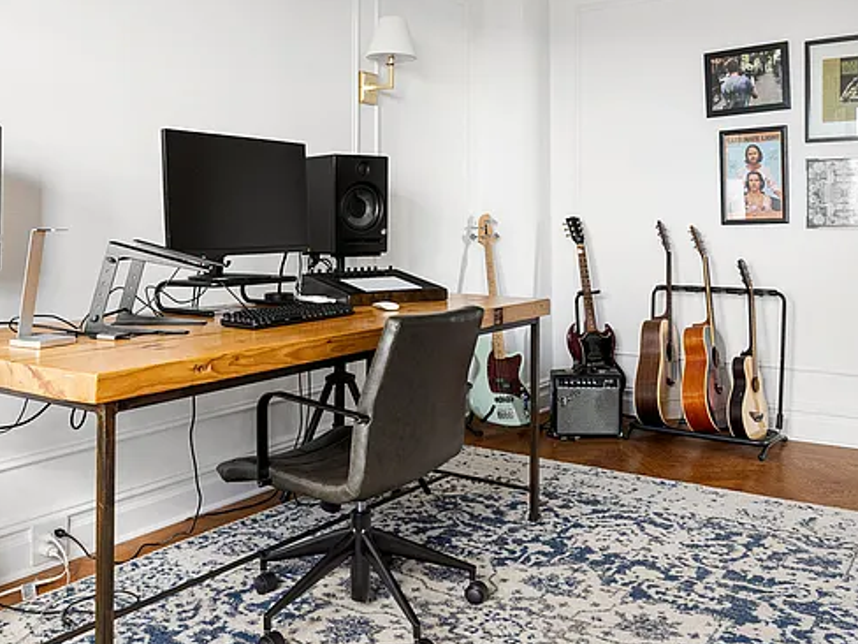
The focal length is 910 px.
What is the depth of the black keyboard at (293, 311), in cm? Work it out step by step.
Endpoints: (218, 322), (348, 302)
Actual size ≈ 38.3 cm
Size in the image = √((348 − 218)² + (322 − 302)²) = 132 px
Depth = focal length × actual size ÷ size in the image = 910 × 38.3 ÷ 132 = 264.0 cm
